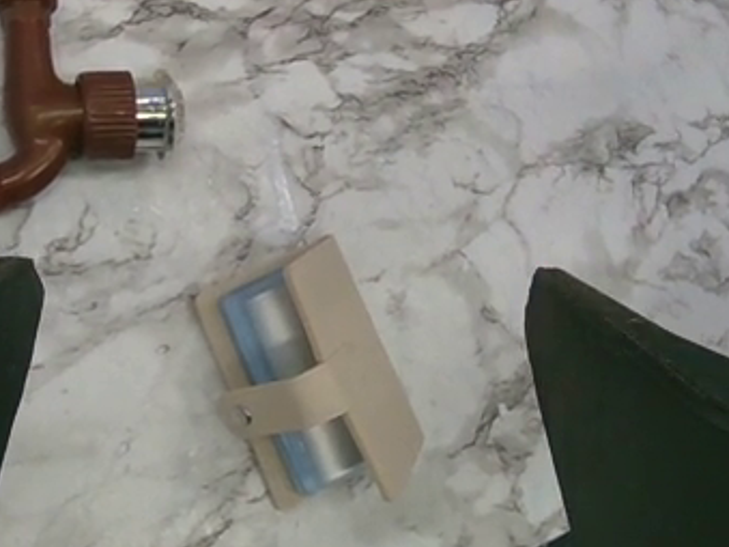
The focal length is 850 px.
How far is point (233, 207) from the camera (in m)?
0.398
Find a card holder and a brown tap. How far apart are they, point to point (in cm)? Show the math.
Card holder: at (347, 371), depth ≈ 34.5 cm
Brown tap: at (54, 110), depth ≈ 33.7 cm
Gap in the image plane ≈ 15.8 cm
Depth gap = 34.5 − 33.7 = 0.8 cm
Straight-line distance = √(gap in the image plane² + depth gap²) = √(15.8² + 0.8²) = 15.8 cm
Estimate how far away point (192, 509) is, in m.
0.356
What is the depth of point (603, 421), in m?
0.110
